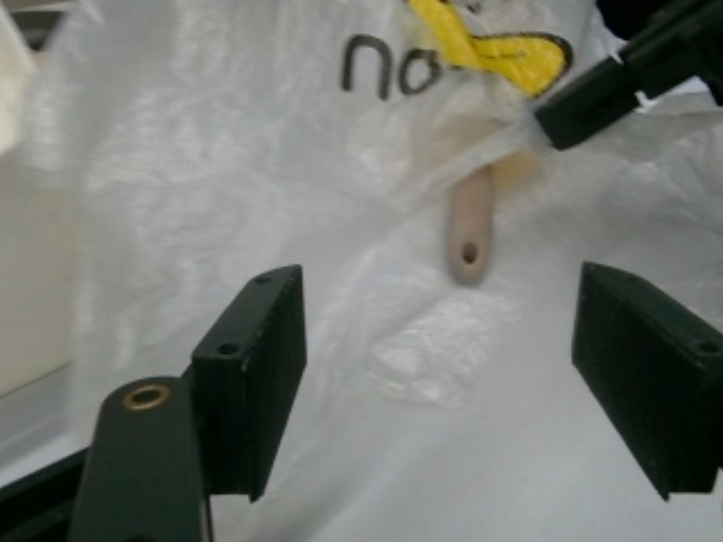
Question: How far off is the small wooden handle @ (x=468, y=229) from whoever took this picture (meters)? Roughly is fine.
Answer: 0.24 meters

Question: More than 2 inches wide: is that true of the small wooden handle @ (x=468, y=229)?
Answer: nope

